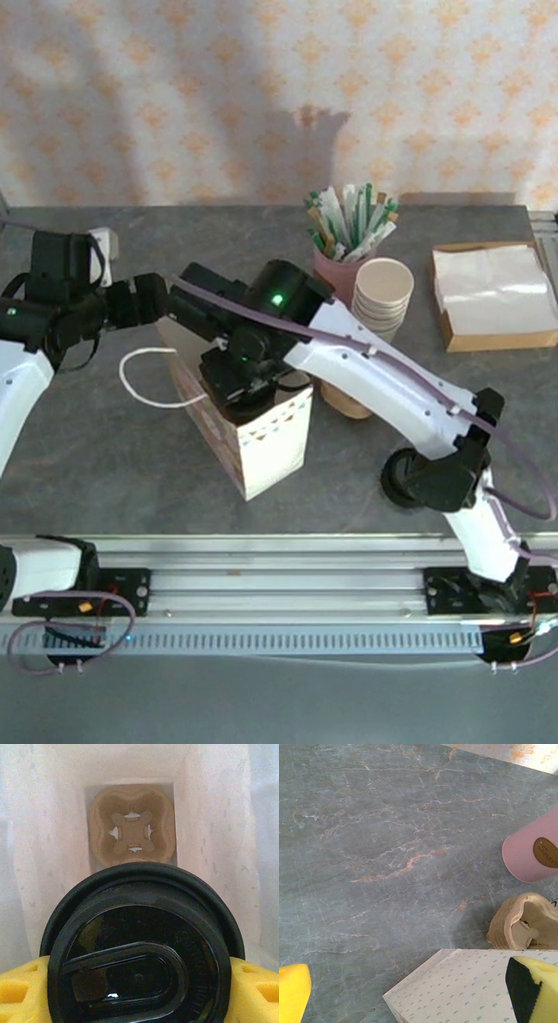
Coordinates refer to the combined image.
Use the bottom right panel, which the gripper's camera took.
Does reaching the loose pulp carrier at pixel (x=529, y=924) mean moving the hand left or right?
right
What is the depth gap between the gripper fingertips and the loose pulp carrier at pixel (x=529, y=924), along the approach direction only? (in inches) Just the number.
9.2
